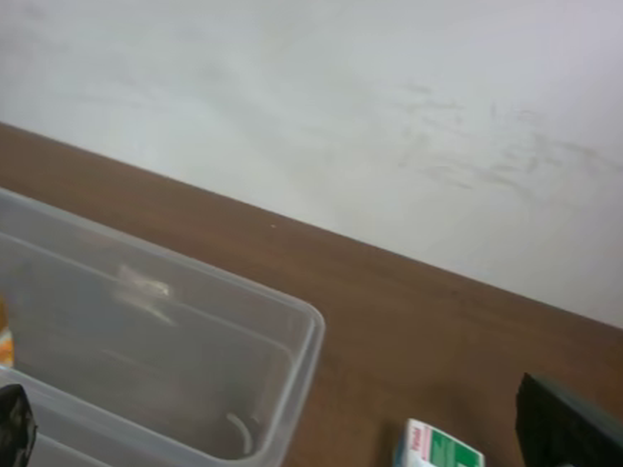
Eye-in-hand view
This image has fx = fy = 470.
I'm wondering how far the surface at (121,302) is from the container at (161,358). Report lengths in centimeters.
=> 4.9
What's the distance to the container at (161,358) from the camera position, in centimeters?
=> 31.7
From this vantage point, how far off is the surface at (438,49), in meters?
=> 0.540
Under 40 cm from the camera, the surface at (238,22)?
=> No.
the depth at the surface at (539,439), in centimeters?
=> 8.6
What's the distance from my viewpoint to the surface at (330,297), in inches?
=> 19.5
